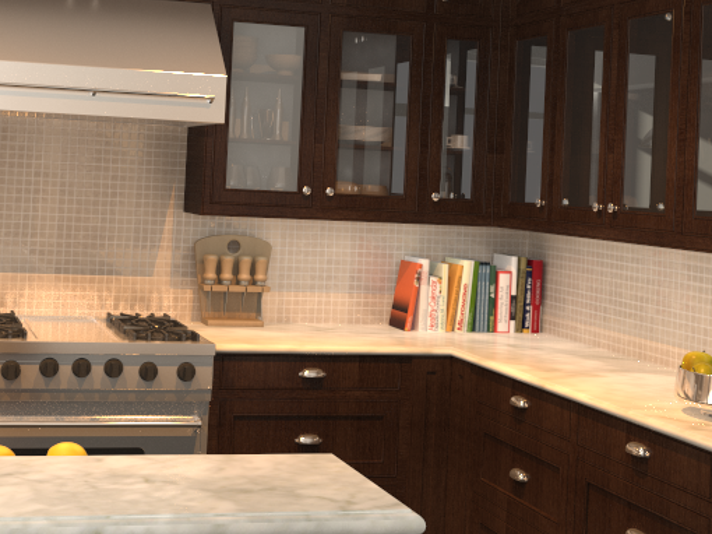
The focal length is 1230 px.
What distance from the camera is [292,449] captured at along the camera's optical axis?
4441 mm

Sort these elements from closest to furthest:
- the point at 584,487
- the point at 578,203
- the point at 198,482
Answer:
the point at 198,482 → the point at 584,487 → the point at 578,203

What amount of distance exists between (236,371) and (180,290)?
646 mm

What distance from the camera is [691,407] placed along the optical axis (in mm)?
3648

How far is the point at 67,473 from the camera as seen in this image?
165 cm

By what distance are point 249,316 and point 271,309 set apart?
13 centimetres

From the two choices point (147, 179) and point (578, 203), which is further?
point (147, 179)

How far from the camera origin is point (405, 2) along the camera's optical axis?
4.76 meters

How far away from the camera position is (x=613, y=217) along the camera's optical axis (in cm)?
419

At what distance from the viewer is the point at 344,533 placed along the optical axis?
156cm

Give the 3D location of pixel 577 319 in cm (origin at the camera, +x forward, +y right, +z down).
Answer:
(499, 85, 20)

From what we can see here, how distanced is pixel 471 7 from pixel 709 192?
149 centimetres

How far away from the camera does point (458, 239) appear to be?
525 cm

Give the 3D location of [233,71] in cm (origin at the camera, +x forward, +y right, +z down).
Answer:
(455, -45, -73)

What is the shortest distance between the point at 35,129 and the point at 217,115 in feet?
2.70

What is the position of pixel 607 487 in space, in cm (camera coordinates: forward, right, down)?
(366, 70, 61)

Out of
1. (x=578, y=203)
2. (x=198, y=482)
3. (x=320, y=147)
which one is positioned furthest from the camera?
(x=320, y=147)

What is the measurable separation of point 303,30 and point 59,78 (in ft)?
3.40

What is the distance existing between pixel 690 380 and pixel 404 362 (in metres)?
1.30

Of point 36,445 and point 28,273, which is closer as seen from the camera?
point 36,445

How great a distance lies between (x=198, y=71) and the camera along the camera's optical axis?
4209 mm

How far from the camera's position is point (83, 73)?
4.06 m
